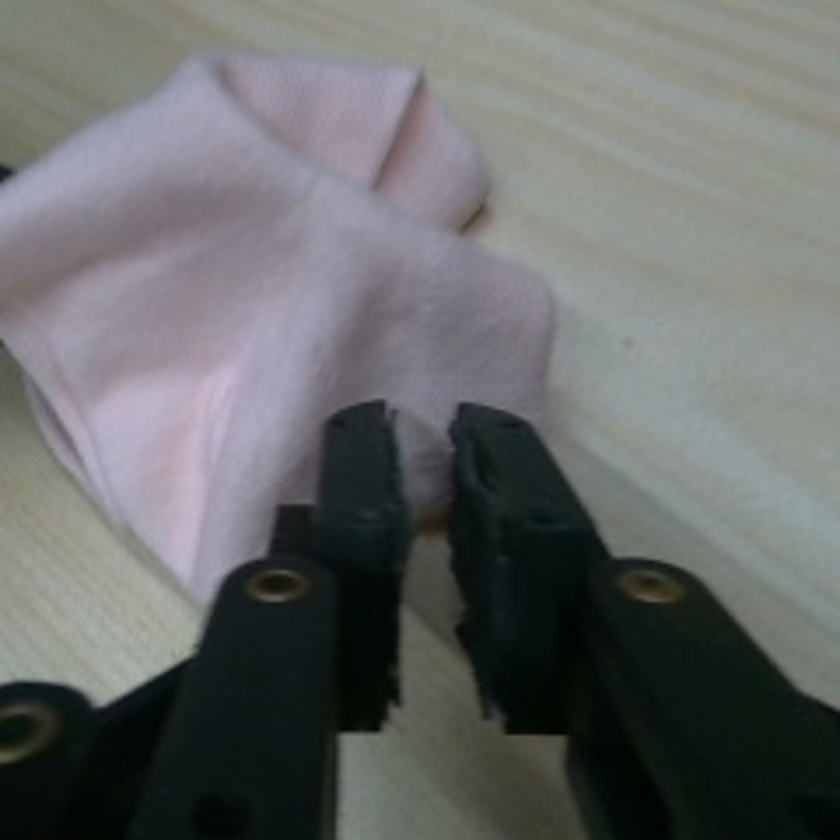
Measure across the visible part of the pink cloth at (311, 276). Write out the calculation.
True span: about 8.4 cm
Edges: (68, 460), (473, 154)
Span in pixels = sqrt((473 - 68)^2 + (460 - 154)^2) = 508 px
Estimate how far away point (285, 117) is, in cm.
11.3
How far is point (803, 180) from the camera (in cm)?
12.2
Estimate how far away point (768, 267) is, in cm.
11.9
